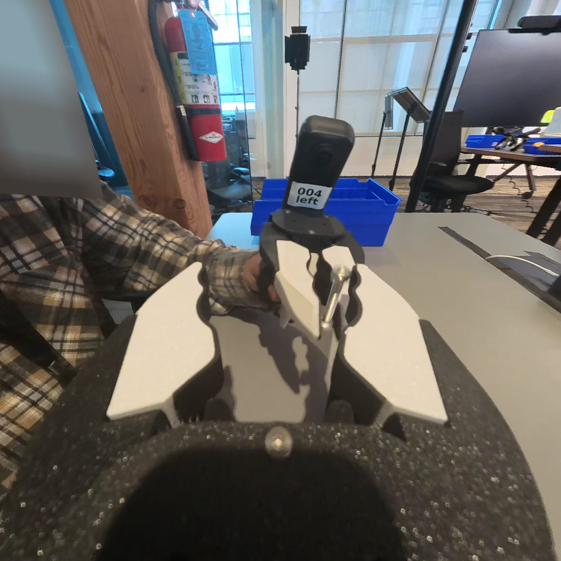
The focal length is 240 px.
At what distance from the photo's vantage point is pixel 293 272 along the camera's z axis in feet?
0.572

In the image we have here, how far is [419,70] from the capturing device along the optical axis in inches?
151.71

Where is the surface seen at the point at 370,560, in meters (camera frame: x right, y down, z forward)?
(0.014, 0.043, 0.036)

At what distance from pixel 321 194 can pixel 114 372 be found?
0.218 metres

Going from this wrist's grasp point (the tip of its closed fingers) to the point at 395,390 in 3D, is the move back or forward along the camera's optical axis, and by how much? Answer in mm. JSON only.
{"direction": "back", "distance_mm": 80}

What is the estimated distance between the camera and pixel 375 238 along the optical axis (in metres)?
0.495

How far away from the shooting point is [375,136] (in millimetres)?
4335

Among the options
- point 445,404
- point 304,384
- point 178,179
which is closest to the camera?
point 445,404

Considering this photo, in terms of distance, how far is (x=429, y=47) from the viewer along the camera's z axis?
3.702m

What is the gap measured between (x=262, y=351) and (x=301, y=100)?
16.482ft

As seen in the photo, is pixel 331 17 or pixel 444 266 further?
pixel 331 17

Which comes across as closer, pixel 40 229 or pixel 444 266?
pixel 40 229

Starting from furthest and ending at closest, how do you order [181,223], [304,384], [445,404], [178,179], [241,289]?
[181,223], [178,179], [241,289], [304,384], [445,404]

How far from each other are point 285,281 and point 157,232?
1.004 feet

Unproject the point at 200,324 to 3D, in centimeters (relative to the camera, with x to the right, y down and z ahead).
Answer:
(-2.8, 1.6, 8.3)

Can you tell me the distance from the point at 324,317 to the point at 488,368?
0.777 ft

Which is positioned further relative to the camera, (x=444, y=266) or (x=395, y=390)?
(x=444, y=266)

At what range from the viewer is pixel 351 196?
63.1 cm

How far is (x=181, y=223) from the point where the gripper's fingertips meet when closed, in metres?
0.703

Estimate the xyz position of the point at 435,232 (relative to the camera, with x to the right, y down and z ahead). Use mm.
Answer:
(378, -118, 573)

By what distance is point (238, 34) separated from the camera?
3473mm

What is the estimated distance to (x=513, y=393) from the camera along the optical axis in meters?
0.233

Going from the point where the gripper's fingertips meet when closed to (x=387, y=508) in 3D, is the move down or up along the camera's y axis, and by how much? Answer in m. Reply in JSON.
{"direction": "down", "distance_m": 0.049}

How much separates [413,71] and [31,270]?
218.01 inches

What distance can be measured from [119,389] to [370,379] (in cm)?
6.8

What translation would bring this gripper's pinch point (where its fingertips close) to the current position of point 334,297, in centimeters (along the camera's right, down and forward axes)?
(3.4, 2.0, 0.4)

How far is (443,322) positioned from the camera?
1.034ft
